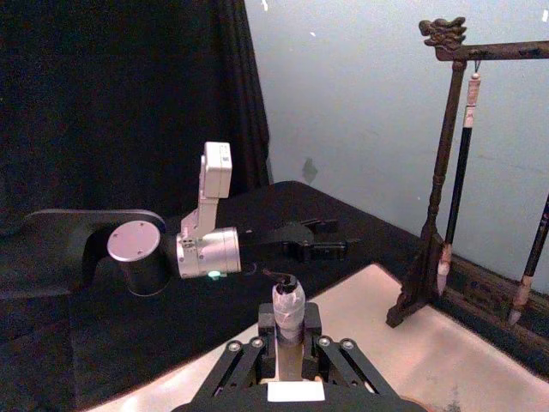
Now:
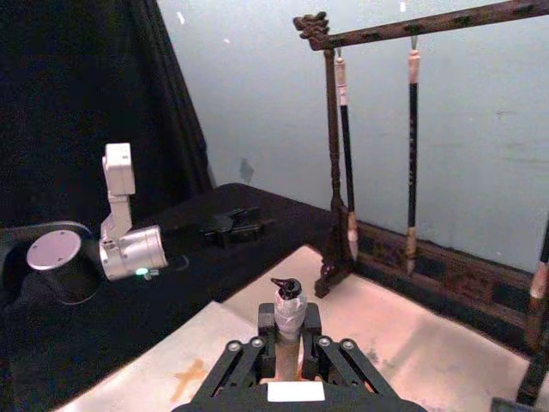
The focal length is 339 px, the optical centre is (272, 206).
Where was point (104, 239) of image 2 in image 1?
[184, 237]
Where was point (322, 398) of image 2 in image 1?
on the gripper
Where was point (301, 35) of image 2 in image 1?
[426, 41]
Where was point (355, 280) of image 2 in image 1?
[432, 313]
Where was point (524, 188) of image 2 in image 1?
out of view
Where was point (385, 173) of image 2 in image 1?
[476, 199]
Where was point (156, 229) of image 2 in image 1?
[234, 232]
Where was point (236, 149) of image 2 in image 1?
[302, 147]
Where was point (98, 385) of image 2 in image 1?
[157, 381]
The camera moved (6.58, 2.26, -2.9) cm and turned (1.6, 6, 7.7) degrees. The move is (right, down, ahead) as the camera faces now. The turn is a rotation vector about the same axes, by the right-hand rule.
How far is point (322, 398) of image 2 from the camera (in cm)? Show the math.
In image 1: it moves with the camera, so can't triangulate
Estimated depth: about 9.5 cm
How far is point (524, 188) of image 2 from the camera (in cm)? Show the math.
In image 1: out of view, so can't triangulate
Estimated depth: about 43.5 cm
